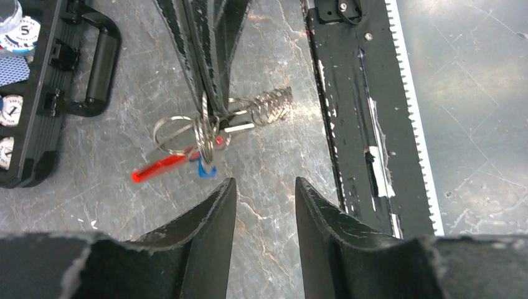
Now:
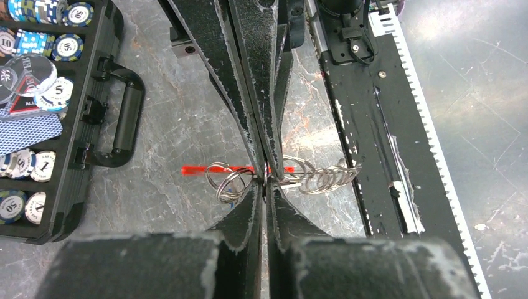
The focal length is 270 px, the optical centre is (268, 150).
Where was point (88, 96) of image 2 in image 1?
[57, 39]
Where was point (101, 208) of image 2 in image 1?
[75, 159]
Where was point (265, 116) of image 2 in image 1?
[203, 41]
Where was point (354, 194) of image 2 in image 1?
[330, 156]
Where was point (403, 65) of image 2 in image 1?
[391, 28]
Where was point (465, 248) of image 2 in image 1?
[431, 214]
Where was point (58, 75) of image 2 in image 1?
[24, 14]
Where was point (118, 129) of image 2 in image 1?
[91, 77]
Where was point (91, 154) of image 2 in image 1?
[62, 102]
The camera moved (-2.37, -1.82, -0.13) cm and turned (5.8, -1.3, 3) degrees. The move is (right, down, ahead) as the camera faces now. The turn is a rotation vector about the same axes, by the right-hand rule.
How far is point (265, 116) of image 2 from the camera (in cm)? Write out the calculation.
Match in image 1: (203, 41)
Lens distortion: small
With the camera's turn undone = (203, 41) rotated by (-5.8, 1.3, -3) degrees = (207, 75)
Disparity in x = 207 - 265 = -58 px
Pixels from centre = 207 - 268 = -61 px
Depth = (focal length * move right - pixels from centre * move ahead) / disparity = (270 * (-2.37) - (-61) * (-0.13)) / (-58) = (-639.9 - 7.93) / (-58) = -647.83 / (-58) = 11.2 cm
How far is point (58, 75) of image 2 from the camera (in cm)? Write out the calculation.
Match in image 1: (24, 14)
Lens distortion: small
With the camera's turn undone = (24, 14) rotated by (-5.8, 1.3, -3) degrees = (39, 61)
Disparity in x = 39 - 58 = -19 px
Pixels from centre = 39 - 268 = -229 px
Depth = (focal length * move right - pixels from centre * move ahead) / disparity = (270 * (-2.37) - (-229) * (-0.13)) / (-19) = (-639.9 - 29.77) / (-19) = -669.67 / (-19) = 35.2 cm
